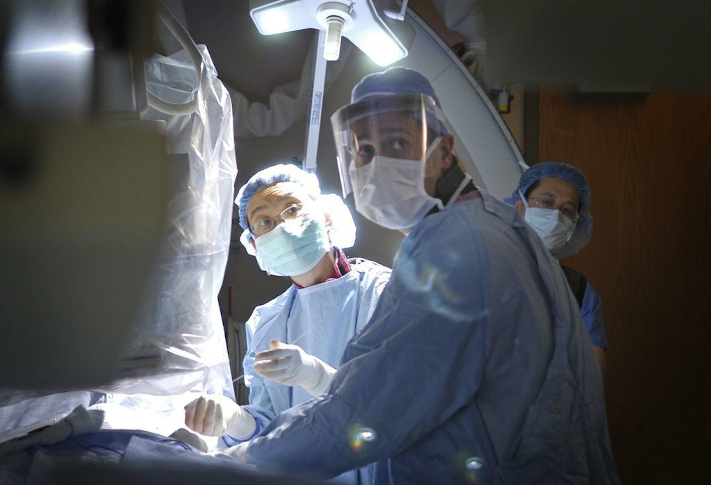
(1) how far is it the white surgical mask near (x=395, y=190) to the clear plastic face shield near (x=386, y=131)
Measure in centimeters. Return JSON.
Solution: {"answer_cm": 11}
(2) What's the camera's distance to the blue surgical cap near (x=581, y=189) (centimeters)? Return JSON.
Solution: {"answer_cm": 198}
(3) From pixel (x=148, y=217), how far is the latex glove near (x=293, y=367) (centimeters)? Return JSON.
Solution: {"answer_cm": 42}
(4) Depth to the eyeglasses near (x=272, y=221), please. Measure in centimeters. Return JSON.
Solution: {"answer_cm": 218}
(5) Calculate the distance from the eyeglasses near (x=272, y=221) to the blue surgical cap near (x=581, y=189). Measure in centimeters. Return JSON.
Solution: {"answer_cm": 73}
